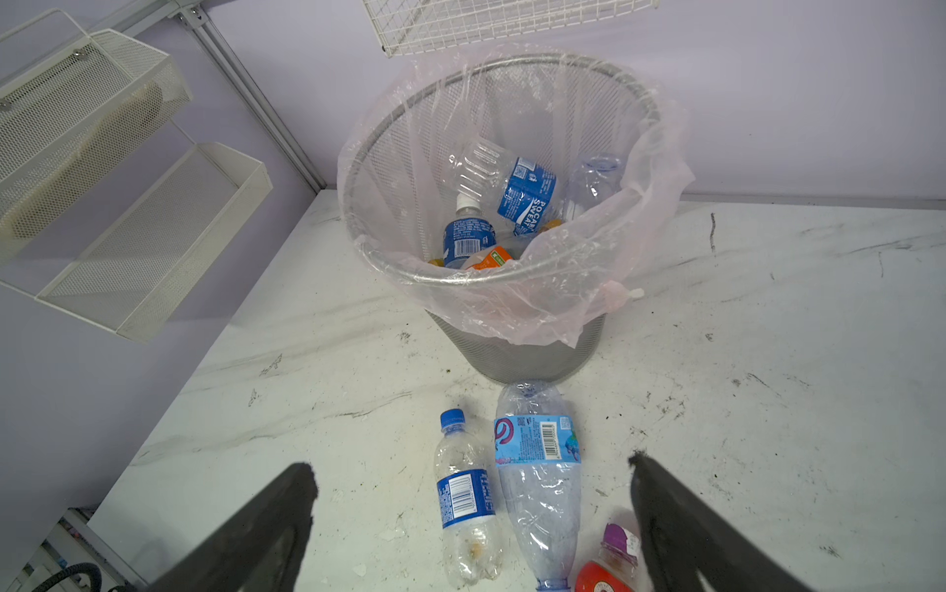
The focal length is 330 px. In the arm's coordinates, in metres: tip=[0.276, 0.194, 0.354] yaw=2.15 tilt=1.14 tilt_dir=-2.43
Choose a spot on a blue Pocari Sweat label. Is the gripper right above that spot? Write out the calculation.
Blue Pocari Sweat label: at (516, 193)
Spot straight below the gripper: (552, 530)
Error right in the image ≈ 0.020 m (measured parallel to the ground, though from here the point appears left of the landing spot)
Error up in the image ≈ 0.270 m
Image right, in the arm's axes = (cos(yaw), sin(yaw)) = (cos(2.15), sin(2.15)) = (-0.547, 0.837)
Image up, in the arm's axes = (-sin(yaw), cos(yaw)) = (-0.837, -0.547)
Move = error right × image right + error up × image up = 0.020 × (-0.547, 0.837) + 0.270 × (-0.837, -0.547) = (-0.237, -0.131) m
New position = tip + move = (0.276, 0.194) + (-0.237, -0.131) = (0.039, 0.063) m
Length of the move = √((-0.237)² + (-0.131)²) = 0.271 m
Lined up (within 0.02 m)? 0.271 ≥ 0.02, so no
